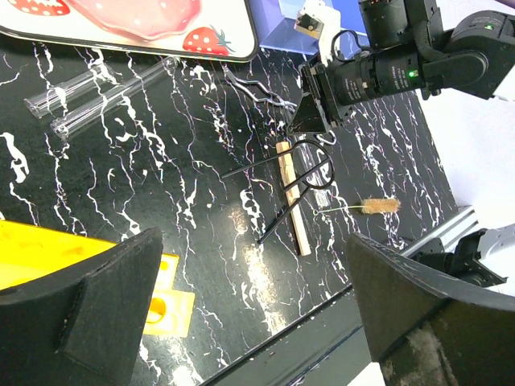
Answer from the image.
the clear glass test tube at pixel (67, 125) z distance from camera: 340 mm
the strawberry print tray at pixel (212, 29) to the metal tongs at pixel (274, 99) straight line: 141 mm
